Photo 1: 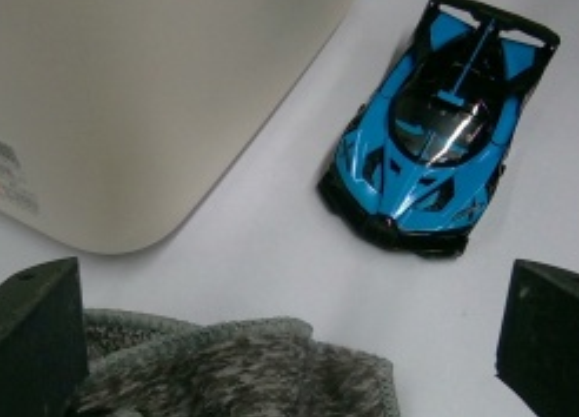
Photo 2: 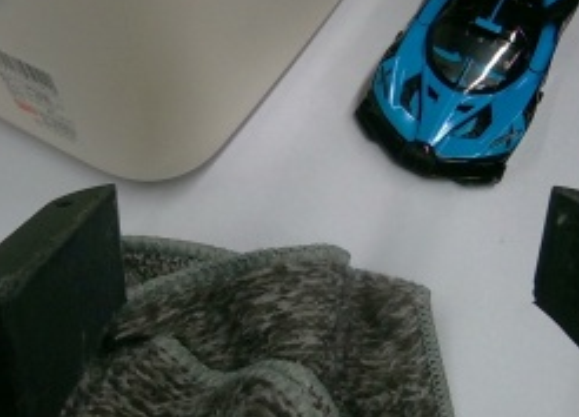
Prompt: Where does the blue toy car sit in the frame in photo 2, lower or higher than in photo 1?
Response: higher

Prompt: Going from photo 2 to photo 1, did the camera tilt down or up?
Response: up

